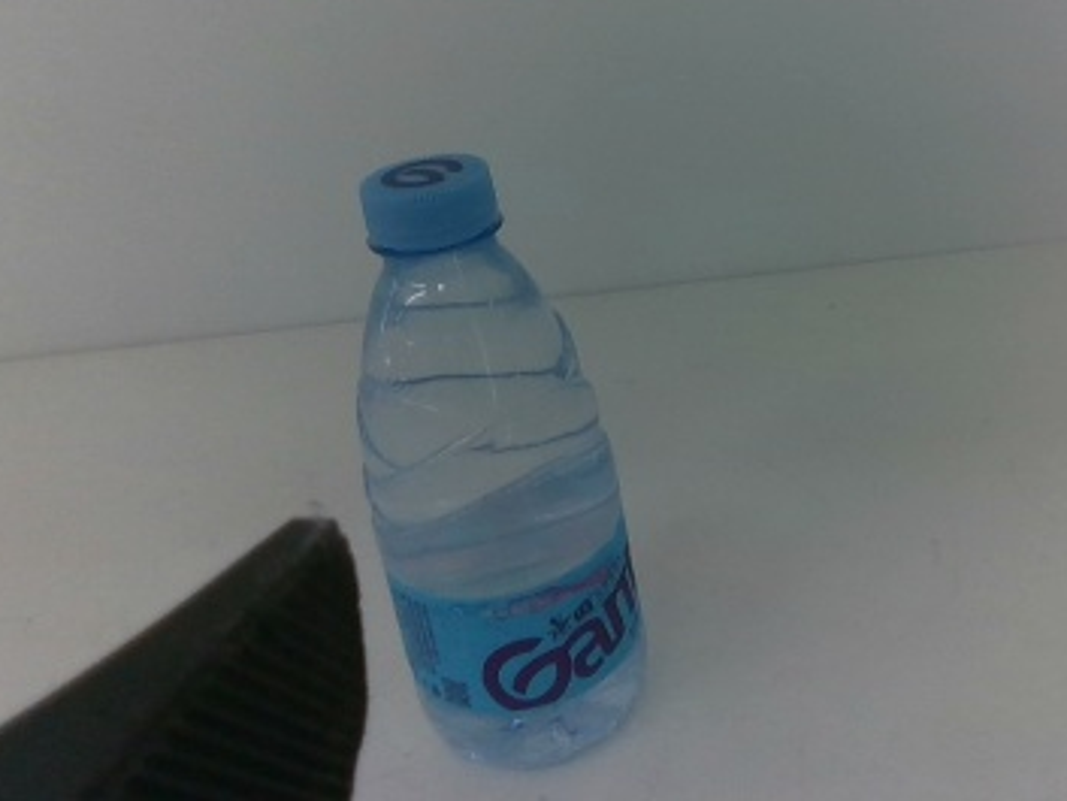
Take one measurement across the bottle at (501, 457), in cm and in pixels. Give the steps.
Actual size ≈ 6.2 cm
Opposite edges: (366, 487), (602, 435)
Size in pixels = sqrt((602 - 366)^2 + (487 - 435)^2) = 242 px
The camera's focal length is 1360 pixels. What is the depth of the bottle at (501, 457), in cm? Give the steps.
Distance = focal length * actual size / size in pixels = 1360 * 6.2 / 242 = 34.8 cm
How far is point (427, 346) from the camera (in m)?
0.34
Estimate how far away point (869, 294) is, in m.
0.63
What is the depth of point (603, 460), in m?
0.36
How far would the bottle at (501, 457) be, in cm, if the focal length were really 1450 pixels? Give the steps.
Distance = focal length * actual size / size in pixels = 1450 * 6.2 / 242 = 37.1 cm
